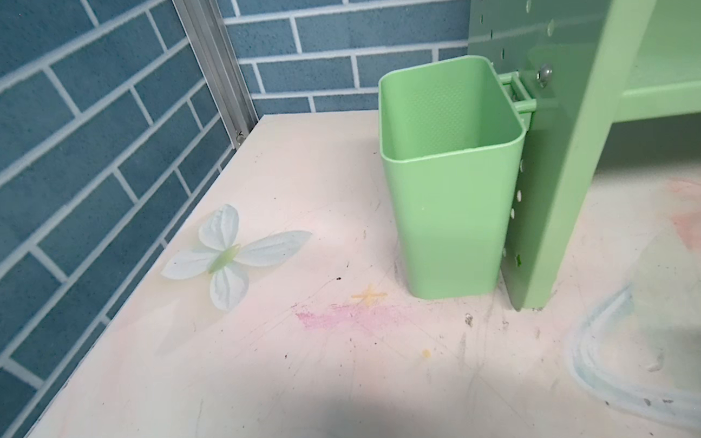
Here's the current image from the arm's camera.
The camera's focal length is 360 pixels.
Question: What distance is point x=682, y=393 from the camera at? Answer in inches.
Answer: I'd say 6.4 inches.

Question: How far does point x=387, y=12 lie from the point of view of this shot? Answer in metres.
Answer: Roughly 0.379 metres.

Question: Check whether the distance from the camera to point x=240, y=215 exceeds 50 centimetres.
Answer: nope

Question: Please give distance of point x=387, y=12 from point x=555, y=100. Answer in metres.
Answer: Best guess: 0.284 metres.

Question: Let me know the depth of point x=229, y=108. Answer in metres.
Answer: I'd estimate 0.476 metres.

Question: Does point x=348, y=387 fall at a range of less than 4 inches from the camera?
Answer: nope

